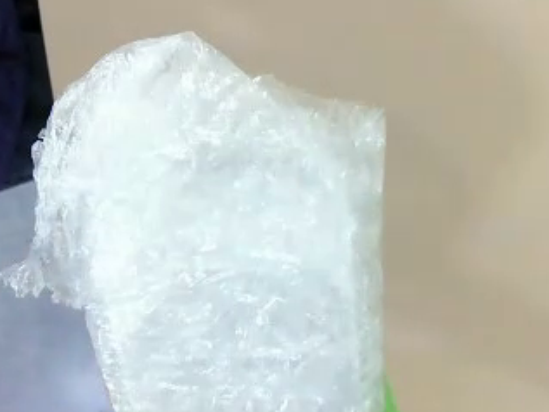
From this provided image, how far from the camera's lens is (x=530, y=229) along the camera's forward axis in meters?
0.51

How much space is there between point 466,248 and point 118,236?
1.490 ft

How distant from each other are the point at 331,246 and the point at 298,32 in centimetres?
40.6

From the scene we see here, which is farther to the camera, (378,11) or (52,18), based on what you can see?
(52,18)

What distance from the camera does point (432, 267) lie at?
0.53 metres

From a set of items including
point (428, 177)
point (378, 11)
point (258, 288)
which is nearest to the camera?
point (258, 288)

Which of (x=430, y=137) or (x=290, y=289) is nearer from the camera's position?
(x=290, y=289)

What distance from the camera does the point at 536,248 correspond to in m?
0.51

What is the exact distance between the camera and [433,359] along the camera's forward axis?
1.844 feet

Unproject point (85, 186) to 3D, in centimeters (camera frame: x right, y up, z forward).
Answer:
(-3.4, 0.4, 11.1)

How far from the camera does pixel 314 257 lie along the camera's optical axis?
11.2 centimetres

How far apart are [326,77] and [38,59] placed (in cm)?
38.2

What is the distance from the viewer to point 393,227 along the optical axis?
20.79 inches

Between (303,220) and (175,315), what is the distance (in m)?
0.03

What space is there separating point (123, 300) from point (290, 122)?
0.04 metres

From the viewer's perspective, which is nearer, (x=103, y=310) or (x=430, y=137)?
(x=103, y=310)

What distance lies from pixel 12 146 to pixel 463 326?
515 millimetres

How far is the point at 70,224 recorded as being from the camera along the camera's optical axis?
0.374 feet

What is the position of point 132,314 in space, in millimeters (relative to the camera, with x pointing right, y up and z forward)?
(-26, -20, 114)

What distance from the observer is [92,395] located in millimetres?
1876

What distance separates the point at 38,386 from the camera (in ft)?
6.32

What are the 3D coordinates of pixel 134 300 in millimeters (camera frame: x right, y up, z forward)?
(-26, -17, 113)

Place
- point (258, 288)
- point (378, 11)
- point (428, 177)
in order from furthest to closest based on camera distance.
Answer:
point (428, 177), point (378, 11), point (258, 288)
